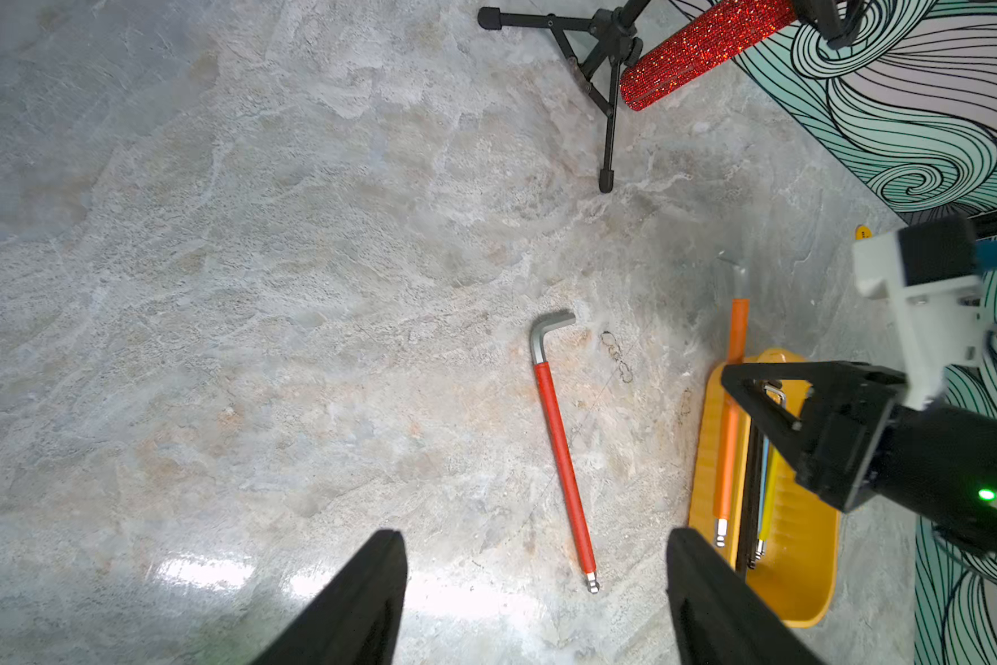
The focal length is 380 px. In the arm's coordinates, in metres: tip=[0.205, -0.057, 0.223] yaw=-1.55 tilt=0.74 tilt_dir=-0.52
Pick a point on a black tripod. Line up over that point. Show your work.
Black tripod: pixel (612, 27)
Where the gripper would land: (412, 442)
Error right in the picture ≈ 0.142 m
Error up in the picture ≈ 0.328 m
Picture right, in the arm's axes = (cos(yaw), sin(yaw)) = (cos(-1.55), sin(-1.55)) = (0.021, -1.000)
Picture up, in the arm's axes = (-sin(yaw), cos(yaw)) = (1.000, 0.021)
Move = error right · picture right + error up · picture up = 0.142 · (0.021, -1.000) + 0.328 · (1.000, 0.021) = (0.331, -0.135) m
Goal = tip + move = (0.205, -0.057) + (0.331, -0.135) = (0.536, -0.192) m
Length of the move = √(0.331² + (-0.135)²) = 0.357 m
Lined up to begin with (within 0.02 m)? 0.357 ≥ 0.02, so no
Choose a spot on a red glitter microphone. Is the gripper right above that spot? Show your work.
Red glitter microphone: pixel (754, 11)
Where the gripper would land: (412, 442)
Error right in the picture ≈ 0.202 m
Error up in the picture ≈ 0.288 m
Picture right, in the arm's axes = (cos(yaw), sin(yaw)) = (cos(-1.55), sin(-1.55)) = (0.021, -1.000)
Picture up, in the arm's axes = (-sin(yaw), cos(yaw)) = (1.000, 0.021)
Move = error right · picture right + error up · picture up = 0.202 · (0.021, -1.000) + 0.288 · (1.000, 0.021) = (0.292, -0.196) m
Goal = tip + move = (0.205, -0.057) + (0.292, -0.196) = (0.497, -0.253) m
Length of the move = √(0.292² + (-0.196)²) = 0.352 m
Lined up (within 0.02 m)? 0.352 ≥ 0.02, so no
